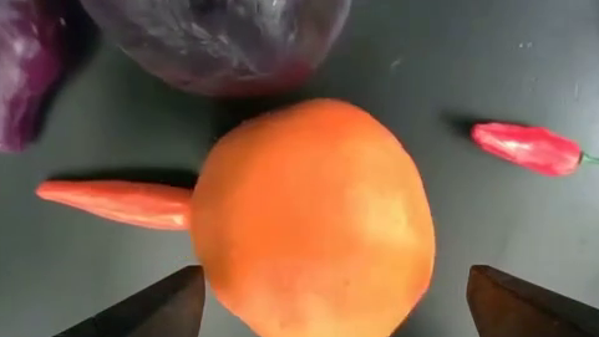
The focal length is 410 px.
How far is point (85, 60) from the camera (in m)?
0.126
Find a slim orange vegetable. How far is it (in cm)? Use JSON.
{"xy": [111, 203], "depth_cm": 13.1}
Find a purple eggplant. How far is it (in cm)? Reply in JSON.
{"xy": [10, 70], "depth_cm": 10.3}
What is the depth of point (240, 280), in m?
0.100
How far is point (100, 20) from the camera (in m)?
0.082
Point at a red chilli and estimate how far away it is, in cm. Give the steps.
Location: (529, 144)
Opposite edges: (533, 170), (549, 131)
Size in the image = √((549 − 533)² + (170 − 131)²) = 42 px
Physical size ≈ 1.6 cm
Distance from the camera = focal length × physical size ÷ size in the image = 410 × 1.6 ÷ 42 = 15.6 cm
